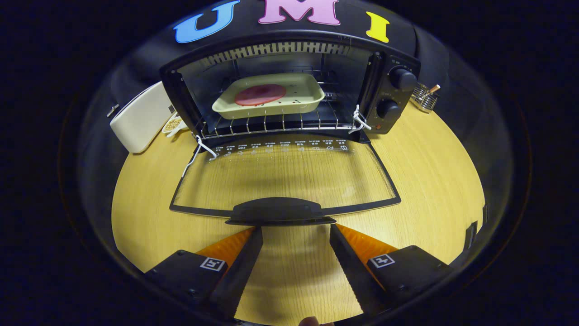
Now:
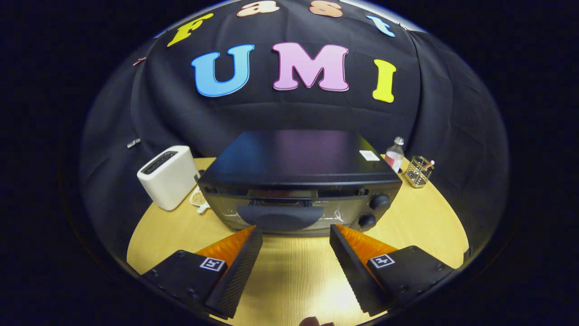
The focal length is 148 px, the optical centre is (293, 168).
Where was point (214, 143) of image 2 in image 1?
hidden
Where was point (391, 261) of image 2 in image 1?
on the gripper
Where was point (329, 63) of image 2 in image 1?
out of view
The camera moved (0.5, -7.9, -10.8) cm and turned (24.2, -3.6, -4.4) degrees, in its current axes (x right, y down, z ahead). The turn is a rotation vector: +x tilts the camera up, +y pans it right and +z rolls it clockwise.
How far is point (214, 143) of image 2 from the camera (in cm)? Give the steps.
Same point in image 1: hidden, so can't triangulate
Estimated depth ~ 73.3 cm
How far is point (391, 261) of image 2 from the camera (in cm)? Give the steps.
Same point in image 1: it moves with the camera, so can't triangulate
Estimated depth ~ 5.7 cm
